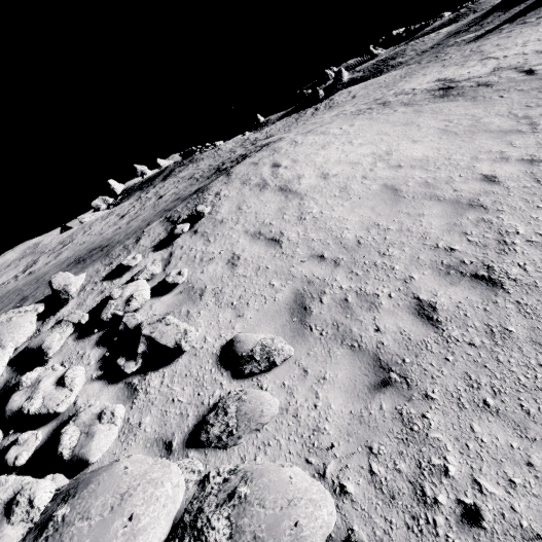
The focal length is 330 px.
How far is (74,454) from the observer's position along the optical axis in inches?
185

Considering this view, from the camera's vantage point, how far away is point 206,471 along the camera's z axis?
413 cm

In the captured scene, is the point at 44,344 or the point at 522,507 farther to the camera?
the point at 44,344

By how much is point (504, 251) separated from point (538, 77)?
36.9 ft

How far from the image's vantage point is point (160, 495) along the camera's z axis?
149 inches

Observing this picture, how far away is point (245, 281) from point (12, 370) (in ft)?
16.5

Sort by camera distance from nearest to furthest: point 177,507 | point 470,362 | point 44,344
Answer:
point 177,507 → point 470,362 → point 44,344

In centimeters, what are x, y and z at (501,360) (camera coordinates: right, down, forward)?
(281, 109, 393)

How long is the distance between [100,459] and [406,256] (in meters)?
5.71

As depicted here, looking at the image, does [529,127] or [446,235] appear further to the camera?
[529,127]

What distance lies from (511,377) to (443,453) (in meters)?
1.22

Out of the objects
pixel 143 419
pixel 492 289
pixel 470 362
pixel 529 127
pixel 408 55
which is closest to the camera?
pixel 470 362

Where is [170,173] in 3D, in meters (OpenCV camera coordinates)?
(-12.22, -11.95, 40.34)

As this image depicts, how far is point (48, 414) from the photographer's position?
17.9 ft

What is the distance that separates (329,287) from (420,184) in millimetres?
3830

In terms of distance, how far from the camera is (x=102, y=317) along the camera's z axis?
6960mm

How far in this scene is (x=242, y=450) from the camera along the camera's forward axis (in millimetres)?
4176

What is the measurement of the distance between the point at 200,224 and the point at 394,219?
545 centimetres

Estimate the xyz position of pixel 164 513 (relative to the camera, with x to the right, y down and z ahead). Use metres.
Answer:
(-1.15, 2.63, 3.68)

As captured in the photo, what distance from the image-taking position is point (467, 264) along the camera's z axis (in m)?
5.20

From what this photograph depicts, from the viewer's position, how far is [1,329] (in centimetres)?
747

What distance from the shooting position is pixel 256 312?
599 centimetres

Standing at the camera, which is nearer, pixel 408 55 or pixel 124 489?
pixel 124 489
